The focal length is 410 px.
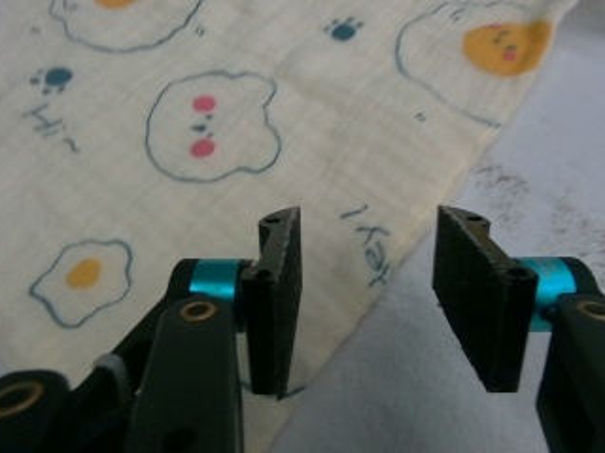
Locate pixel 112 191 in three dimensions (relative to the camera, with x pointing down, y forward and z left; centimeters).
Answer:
(-1.2, 14.1, 6.3)

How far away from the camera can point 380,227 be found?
12.8 centimetres

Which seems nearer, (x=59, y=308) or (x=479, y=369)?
(x=479, y=369)

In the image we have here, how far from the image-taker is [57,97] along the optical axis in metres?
0.17

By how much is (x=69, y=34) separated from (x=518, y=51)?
0.19 metres

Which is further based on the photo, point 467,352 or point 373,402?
point 373,402

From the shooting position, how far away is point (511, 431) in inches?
3.84

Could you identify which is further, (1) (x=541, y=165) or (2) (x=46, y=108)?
(2) (x=46, y=108)

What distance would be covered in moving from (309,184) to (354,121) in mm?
32

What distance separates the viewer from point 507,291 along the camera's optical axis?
0.217 feet

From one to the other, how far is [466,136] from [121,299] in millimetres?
125

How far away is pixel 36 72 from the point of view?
0.571 feet

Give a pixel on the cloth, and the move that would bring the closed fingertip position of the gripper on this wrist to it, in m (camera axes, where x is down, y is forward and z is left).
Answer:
(212, 142), offset (-0.037, 0.038, 0.047)

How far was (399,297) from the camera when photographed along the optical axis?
116 millimetres

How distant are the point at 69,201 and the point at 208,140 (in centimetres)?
5.0

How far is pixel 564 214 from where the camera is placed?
0.13 meters

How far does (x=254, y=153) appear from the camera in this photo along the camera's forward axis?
0.15 metres

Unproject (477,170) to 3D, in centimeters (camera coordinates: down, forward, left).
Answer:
(-1.9, 13.6, -5.9)
